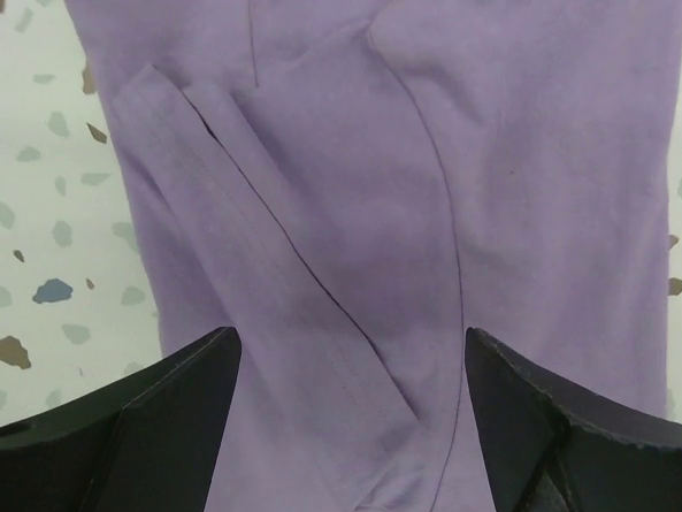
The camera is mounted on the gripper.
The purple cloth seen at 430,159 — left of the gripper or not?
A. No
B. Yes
A
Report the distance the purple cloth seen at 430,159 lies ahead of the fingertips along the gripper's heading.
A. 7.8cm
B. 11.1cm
A
